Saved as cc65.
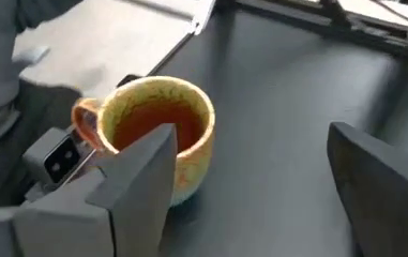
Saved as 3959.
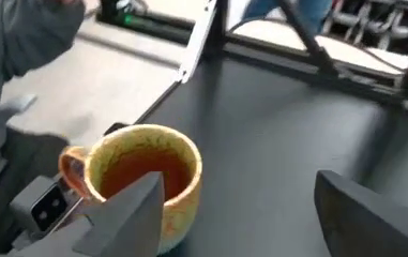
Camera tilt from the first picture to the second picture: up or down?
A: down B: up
B
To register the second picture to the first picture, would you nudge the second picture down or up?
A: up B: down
A
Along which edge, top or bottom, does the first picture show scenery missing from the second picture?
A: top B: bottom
B
